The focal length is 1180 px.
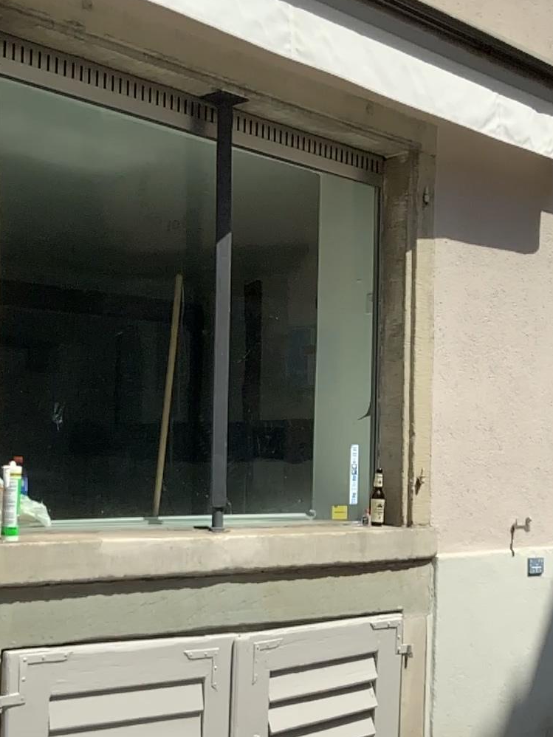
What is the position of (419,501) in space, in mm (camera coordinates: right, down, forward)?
(590, 549, 4833)

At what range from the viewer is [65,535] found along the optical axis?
3.70 meters

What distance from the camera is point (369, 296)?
4.89 metres

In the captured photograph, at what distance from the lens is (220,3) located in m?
3.84

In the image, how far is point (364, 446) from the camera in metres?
4.88

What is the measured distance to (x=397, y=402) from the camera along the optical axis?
4803 millimetres

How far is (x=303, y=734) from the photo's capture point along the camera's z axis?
4271 millimetres

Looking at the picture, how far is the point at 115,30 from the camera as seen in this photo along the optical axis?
3866 millimetres

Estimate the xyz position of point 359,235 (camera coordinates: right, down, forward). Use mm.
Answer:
(343, -545, 4949)

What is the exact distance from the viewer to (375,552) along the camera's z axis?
456cm

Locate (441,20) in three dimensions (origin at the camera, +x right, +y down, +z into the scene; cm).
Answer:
(66, -137, 478)

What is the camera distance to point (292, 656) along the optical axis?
4.23 m
